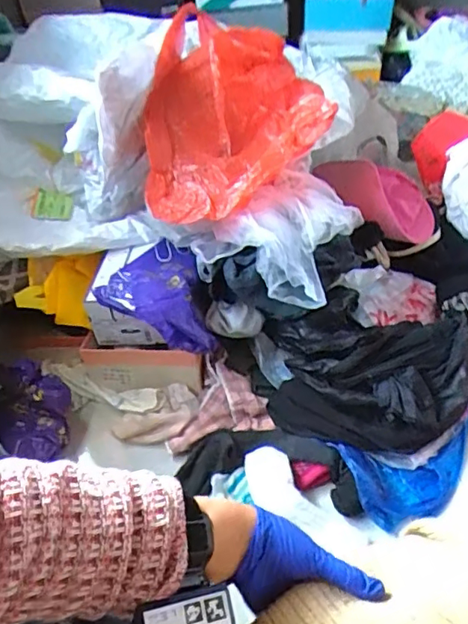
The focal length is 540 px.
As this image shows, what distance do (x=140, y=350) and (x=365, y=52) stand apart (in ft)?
4.823

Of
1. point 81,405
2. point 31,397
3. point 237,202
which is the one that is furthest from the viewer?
point 81,405

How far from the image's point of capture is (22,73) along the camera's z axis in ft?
4.468

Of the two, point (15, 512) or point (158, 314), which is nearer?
point (15, 512)

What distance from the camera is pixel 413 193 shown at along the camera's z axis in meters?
1.317

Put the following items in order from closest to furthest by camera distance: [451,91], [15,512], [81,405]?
1. [15,512]
2. [81,405]
3. [451,91]

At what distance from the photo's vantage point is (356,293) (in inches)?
43.54

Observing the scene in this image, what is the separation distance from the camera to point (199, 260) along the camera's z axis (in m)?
1.066

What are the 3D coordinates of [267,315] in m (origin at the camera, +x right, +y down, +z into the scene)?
(0.070, 0.008, 1.139)

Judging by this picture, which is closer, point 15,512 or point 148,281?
point 15,512

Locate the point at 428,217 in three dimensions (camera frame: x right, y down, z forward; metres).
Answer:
(0.465, -0.227, 1.297)

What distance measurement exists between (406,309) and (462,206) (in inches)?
13.54

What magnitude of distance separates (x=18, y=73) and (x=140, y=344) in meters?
0.803

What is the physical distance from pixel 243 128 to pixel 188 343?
0.431 m

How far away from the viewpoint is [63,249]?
1.181 m

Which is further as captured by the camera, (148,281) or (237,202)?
(148,281)

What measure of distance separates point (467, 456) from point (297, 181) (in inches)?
23.51

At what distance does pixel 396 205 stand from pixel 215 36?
542 millimetres

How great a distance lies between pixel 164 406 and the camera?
1.117 meters

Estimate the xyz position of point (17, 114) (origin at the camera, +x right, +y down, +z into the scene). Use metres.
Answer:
(-0.533, -0.486, 1.336)

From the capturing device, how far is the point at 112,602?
0.380 m

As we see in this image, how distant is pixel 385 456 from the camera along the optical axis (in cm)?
96.8

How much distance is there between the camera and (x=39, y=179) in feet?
4.664
